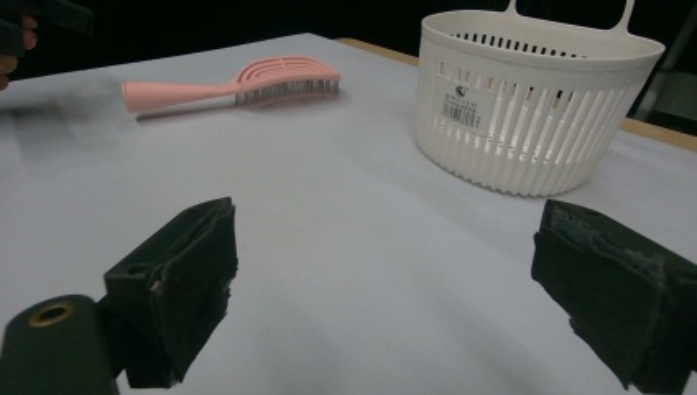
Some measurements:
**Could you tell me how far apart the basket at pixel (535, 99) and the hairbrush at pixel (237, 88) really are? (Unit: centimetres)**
Just about 28.0 centimeters.

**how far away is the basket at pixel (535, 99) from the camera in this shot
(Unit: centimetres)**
21.7 centimeters or so.

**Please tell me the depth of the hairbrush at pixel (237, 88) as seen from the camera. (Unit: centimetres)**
The camera is 37.0 centimeters from the hairbrush at pixel (237, 88).

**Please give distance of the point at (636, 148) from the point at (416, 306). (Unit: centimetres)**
About 28.8 centimeters.

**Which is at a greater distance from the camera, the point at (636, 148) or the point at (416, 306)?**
the point at (636, 148)

